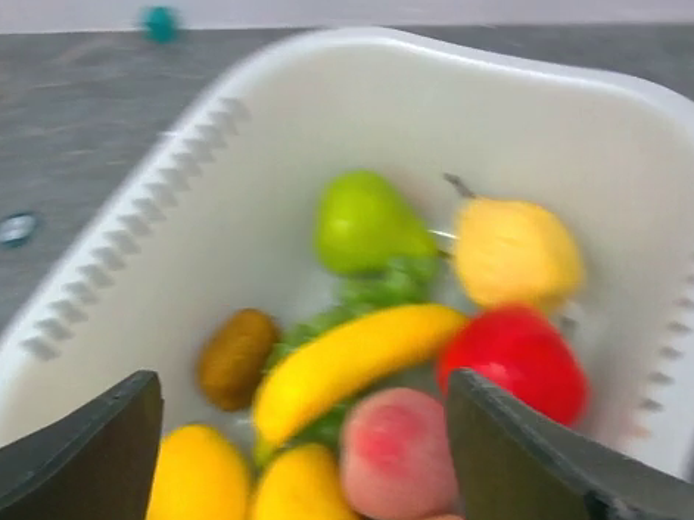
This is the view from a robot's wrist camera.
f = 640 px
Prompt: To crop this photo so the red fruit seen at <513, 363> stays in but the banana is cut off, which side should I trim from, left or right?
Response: Left.

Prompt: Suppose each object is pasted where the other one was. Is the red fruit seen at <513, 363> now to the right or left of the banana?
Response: Left.

